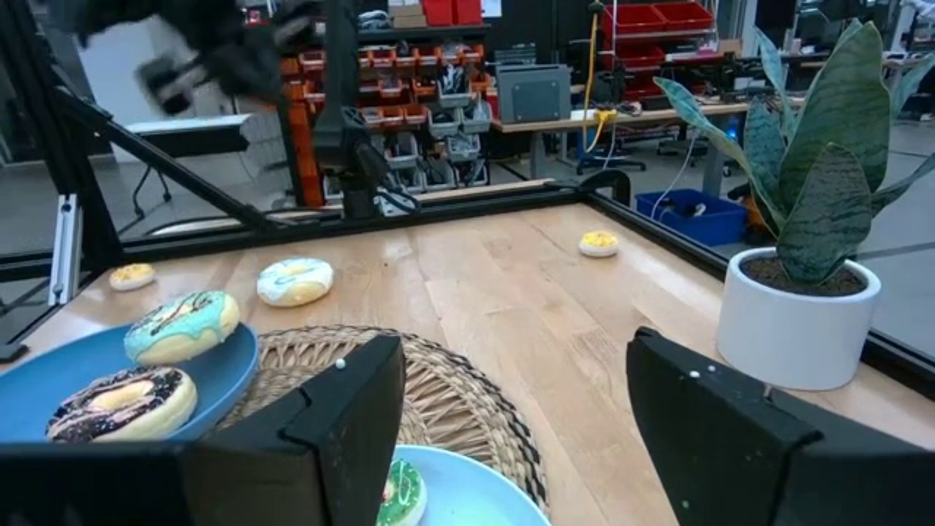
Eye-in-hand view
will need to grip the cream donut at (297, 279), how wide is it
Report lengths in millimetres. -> Best guess: 80mm.
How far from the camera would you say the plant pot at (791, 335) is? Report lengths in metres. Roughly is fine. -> 0.33m.
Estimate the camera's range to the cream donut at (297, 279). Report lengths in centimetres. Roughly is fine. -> The depth is 52cm.
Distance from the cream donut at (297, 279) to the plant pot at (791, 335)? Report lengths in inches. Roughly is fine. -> Estimated: 18in.
